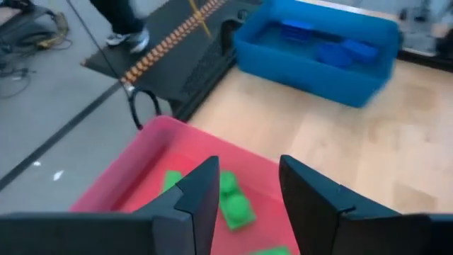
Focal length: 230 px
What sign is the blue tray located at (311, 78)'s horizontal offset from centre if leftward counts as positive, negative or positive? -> negative
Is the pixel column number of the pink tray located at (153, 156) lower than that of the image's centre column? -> yes
